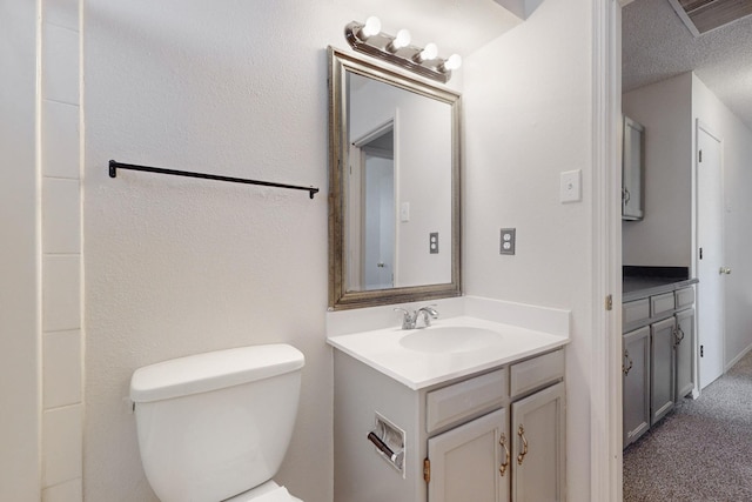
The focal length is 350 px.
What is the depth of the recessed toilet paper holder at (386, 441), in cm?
108.7
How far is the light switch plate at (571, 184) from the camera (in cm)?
135.2
